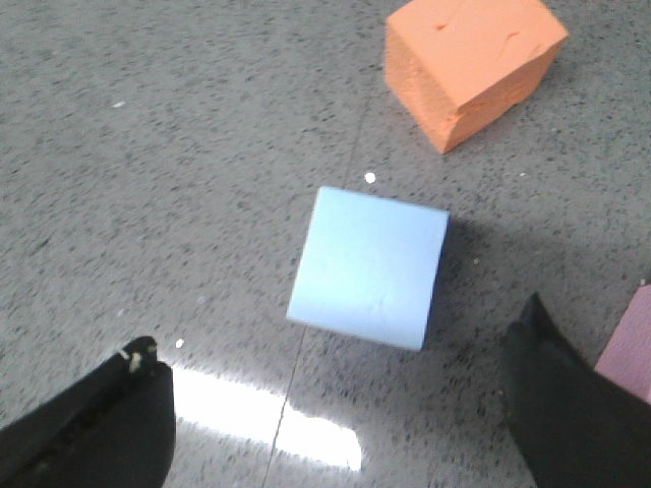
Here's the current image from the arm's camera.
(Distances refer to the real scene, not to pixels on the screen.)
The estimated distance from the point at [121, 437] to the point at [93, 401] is 0.012 m.
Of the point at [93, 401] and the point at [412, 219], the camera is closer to the point at [93, 401].
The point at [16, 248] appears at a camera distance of 0.301 m.
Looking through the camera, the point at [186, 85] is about 0.316 m away.
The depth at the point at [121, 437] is 0.093 m.
